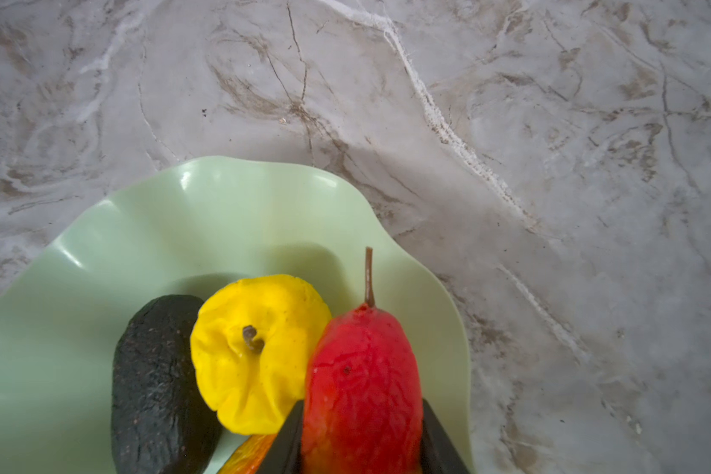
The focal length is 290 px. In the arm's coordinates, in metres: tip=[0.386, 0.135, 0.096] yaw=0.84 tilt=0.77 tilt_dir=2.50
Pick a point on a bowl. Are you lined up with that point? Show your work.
Bowl: at (223, 219)
Where the gripper would land if it went straight down: (357, 412)
Gap right in the picture ~ -0.074 m
Gap up in the picture ~ 0.080 m
Picture right, in the arm's axes = (cos(yaw), sin(yaw)) = (cos(0.84), sin(0.84)) = (0.667, 0.745)
Picture up, in the arm's axes = (-sin(yaw), cos(yaw)) = (-0.745, 0.667)
Move = gap right * picture right + gap up * picture up = -0.074 * (0.667, 0.745) + 0.080 * (-0.745, 0.667) = (-0.109, -0.002) m
Target = tip + move = (0.386, 0.135) + (-0.109, -0.002) = (0.277, 0.133) m
Length of the move = sqrt((-0.109)**2 + (-0.002)**2) = 0.109 m
Lined up (within 0.02 m)? 0.109 >= 0.02, so no
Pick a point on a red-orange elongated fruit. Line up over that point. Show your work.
Red-orange elongated fruit: at (360, 470)
Where the gripper would land if it went straight down: (357, 412)
Gap right in the picture ~ 0.003 m
Gap up in the picture ~ -0.007 m
Picture right, in the arm's axes = (cos(yaw), sin(yaw)) = (cos(0.84), sin(0.84)) = (0.667, 0.745)
Picture up, in the arm's axes = (-sin(yaw), cos(yaw)) = (-0.745, 0.667)
Move = gap right * picture right + gap up * picture up = 0.003 * (0.667, 0.745) + (-0.007) * (-0.745, 0.667) = (0.007, -0.002) m
Target = tip + move = (0.386, 0.135) + (0.007, -0.002) = (0.393, 0.133) m
Length of the move = sqrt(0.007**2 + (-0.002)**2) = 0.007 m
Lined up to begin with (within 0.02 m)? 0.007 < 0.02, so yes
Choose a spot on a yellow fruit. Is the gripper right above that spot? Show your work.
Yellow fruit: at (260, 324)
Where the gripper would land if it went straight down: (357, 412)
Gap right in the picture ~ -0.040 m
Gap up in the picture ~ 0.028 m
Picture right, in the arm's axes = (cos(yaw), sin(yaw)) = (cos(0.84), sin(0.84)) = (0.667, 0.745)
Picture up, in the arm's axes = (-sin(yaw), cos(yaw)) = (-0.745, 0.667)
Move = gap right * picture right + gap up * picture up = -0.040 * (0.667, 0.745) + 0.028 * (-0.745, 0.667) = (-0.048, -0.011) m
Target = tip + move = (0.386, 0.135) + (-0.048, -0.011) = (0.338, 0.124) m
Length of the move = sqrt((-0.048)**2 + (-0.011)**2) = 0.049 m
Lined up (within 0.02 m)? 0.049 >= 0.02, so no
